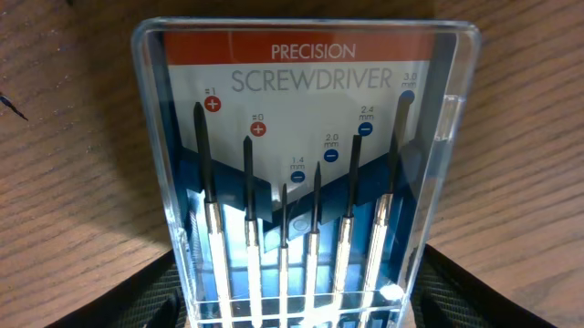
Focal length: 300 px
the surface at (213, 162) distance from lens: 71 millimeters.
camera-to-surface at (515, 67) distance: 82 millimeters.
the surface at (404, 229) distance from the surface at (559, 22): 68 millimeters.
the surface at (404, 229) depth value: 82 millimeters.
measured depth of the surface at (297, 113): 68 millimeters.
sensor-to-surface at (51, 116) distance: 77 millimeters.
